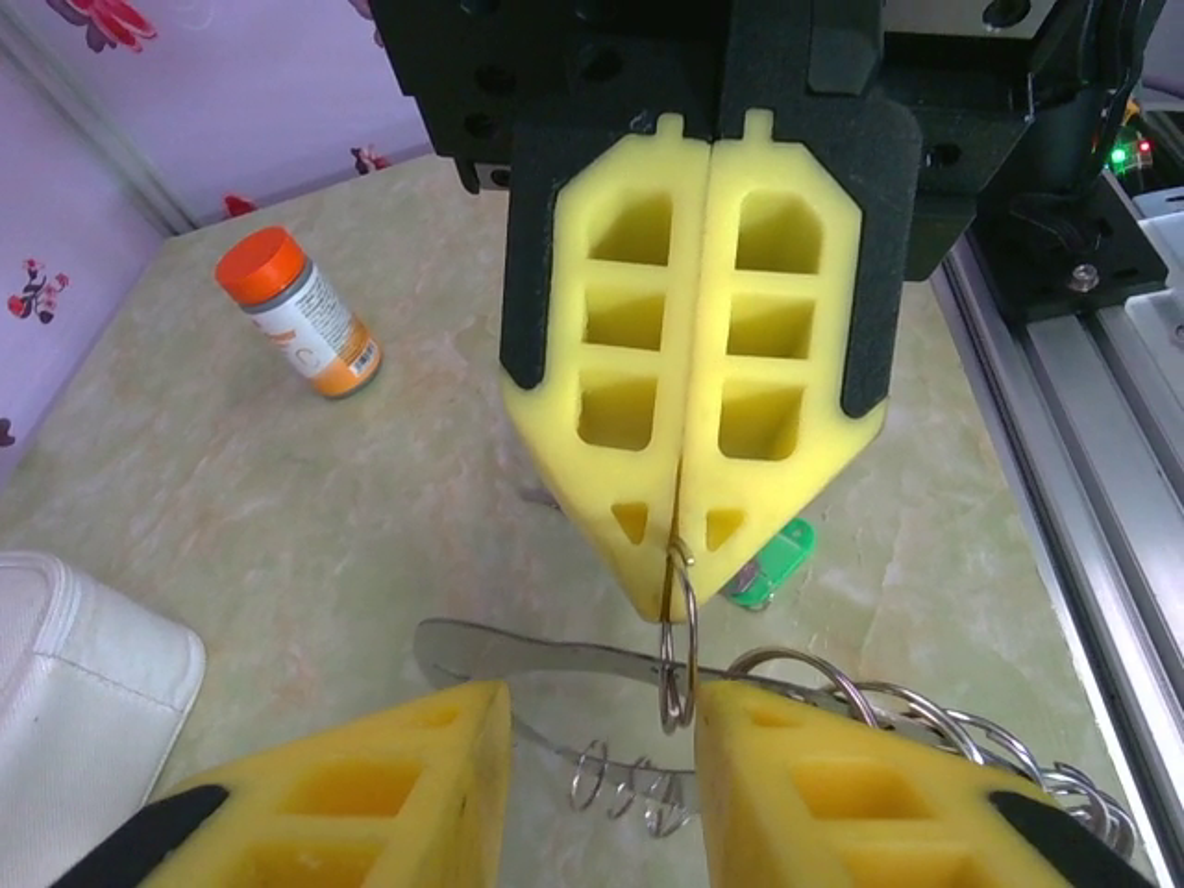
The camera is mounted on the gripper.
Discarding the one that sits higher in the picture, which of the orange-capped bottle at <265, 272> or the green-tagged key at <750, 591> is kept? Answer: The green-tagged key
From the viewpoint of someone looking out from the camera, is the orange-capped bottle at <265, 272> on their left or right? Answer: Left
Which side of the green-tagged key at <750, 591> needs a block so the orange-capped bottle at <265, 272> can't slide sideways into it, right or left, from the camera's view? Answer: Left
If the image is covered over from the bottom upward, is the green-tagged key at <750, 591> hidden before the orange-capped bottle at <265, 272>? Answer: Yes
